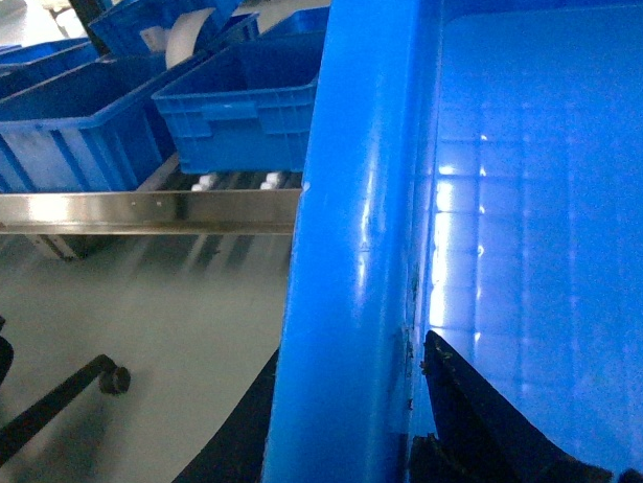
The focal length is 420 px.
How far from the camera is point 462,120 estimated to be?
9.23 inches

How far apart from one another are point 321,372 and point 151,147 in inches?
35.74

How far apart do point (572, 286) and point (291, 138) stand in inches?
25.30

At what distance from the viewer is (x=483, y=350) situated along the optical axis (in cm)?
19.9

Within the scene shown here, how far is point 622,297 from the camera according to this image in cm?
19.5

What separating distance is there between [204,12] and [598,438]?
1.083 m

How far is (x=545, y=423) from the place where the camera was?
0.595 feet

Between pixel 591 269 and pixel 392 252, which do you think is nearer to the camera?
pixel 392 252

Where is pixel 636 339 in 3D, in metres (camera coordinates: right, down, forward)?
(0.144, 0.045, 0.189)

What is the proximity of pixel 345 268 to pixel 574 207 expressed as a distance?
0.638 ft

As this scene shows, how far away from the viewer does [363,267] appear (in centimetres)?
6.7

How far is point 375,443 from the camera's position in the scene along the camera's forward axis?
0.063m

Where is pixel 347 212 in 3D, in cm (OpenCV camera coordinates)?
(0.4, -0.5, 6.9)

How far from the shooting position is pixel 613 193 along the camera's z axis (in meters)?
0.212

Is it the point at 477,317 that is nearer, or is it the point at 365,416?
the point at 365,416

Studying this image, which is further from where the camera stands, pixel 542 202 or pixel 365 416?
pixel 542 202

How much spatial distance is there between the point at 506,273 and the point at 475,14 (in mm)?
150

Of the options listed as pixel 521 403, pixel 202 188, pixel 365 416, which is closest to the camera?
pixel 365 416

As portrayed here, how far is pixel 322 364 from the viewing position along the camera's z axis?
0.209 feet

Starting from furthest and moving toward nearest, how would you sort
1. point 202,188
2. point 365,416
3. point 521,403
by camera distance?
point 202,188, point 521,403, point 365,416

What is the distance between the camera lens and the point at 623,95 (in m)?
0.228

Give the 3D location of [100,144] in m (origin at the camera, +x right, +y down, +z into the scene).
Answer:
(-0.392, -0.172, 0.764)
